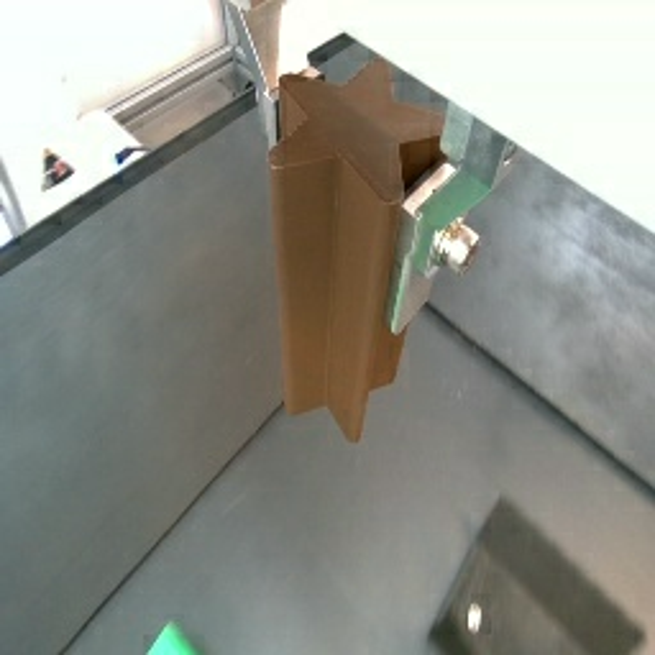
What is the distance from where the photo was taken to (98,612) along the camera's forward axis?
338mm

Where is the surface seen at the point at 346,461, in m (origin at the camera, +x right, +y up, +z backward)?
(0.027, -0.099, -0.402)

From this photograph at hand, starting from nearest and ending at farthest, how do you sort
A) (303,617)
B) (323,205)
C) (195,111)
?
(323,205) < (303,617) < (195,111)

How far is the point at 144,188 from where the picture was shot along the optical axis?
0.350 metres

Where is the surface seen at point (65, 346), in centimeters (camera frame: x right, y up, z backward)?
(-20.4, -1.0, -31.8)

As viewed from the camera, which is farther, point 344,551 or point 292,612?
point 344,551

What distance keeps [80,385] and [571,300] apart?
1.535 ft

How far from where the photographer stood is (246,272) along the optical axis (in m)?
0.401

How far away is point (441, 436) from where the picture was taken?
41.4 cm

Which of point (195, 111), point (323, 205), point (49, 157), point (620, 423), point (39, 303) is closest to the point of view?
point (323, 205)

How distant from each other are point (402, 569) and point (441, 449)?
100 mm

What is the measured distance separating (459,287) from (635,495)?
0.228m

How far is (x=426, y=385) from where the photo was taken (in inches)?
17.44

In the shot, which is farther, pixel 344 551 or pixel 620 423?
pixel 620 423

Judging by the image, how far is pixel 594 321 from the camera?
0.402m

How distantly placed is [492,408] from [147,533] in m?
0.355

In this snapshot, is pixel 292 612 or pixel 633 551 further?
pixel 633 551

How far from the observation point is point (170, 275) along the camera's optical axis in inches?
14.22

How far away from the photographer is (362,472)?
39.7 cm

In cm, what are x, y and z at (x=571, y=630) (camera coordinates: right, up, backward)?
(20.4, -18.3, -32.1)

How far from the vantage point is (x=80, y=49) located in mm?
699

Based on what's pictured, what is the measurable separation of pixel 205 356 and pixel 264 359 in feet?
0.200

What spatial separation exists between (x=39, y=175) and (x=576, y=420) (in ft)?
1.960
